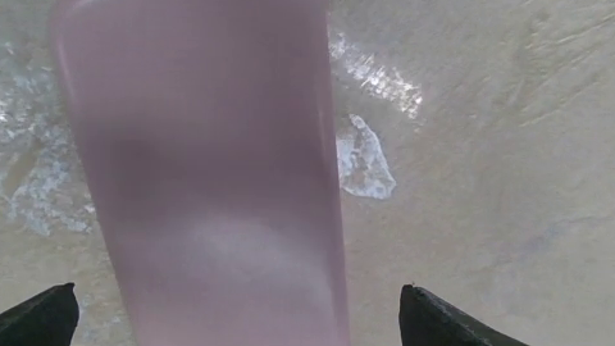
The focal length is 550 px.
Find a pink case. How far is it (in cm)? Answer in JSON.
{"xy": [188, 41], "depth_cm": 13.5}
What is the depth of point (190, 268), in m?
0.166
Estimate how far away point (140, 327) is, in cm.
17.4
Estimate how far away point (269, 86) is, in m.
0.143
